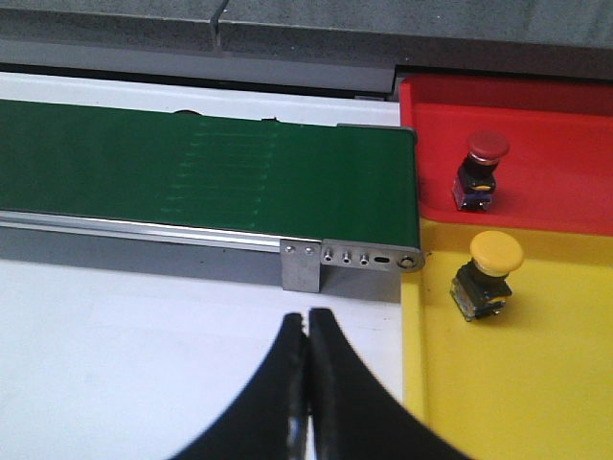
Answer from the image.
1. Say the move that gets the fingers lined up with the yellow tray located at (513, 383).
Roughly 15.4 cm right and 17.1 cm down.
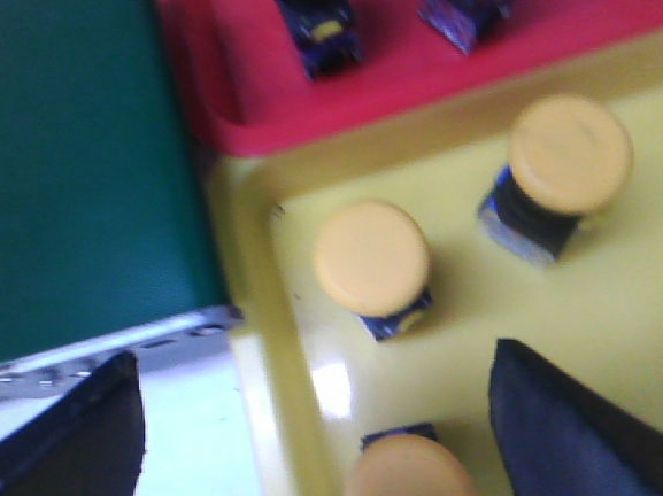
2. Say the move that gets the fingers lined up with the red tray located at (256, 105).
Roughly 3.1 cm left and 3.2 cm up.
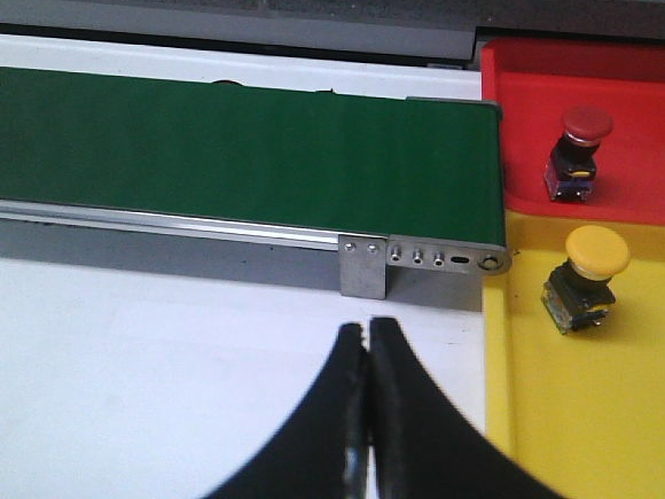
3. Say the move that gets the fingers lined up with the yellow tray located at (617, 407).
Roughly 15.5 cm right and 17.1 cm down.
